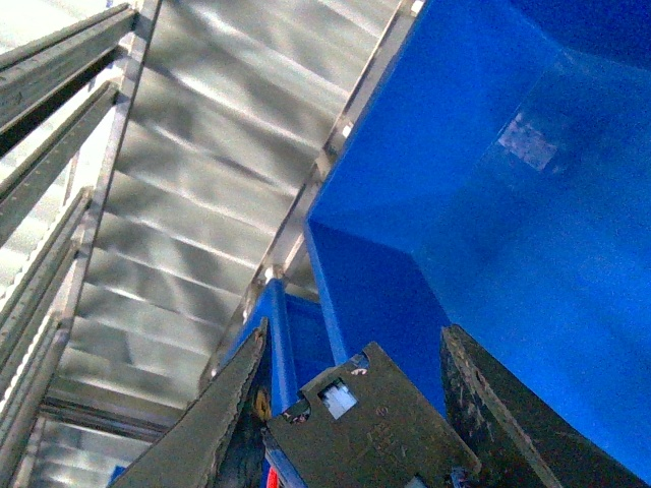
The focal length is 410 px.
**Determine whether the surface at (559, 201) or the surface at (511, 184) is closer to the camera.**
the surface at (559, 201)

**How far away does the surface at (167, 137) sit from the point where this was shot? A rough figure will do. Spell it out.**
one thousand four millimetres

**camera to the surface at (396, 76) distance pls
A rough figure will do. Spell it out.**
four hundred fifty-seven millimetres

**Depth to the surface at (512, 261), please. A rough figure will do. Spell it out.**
four hundred twenty-nine millimetres

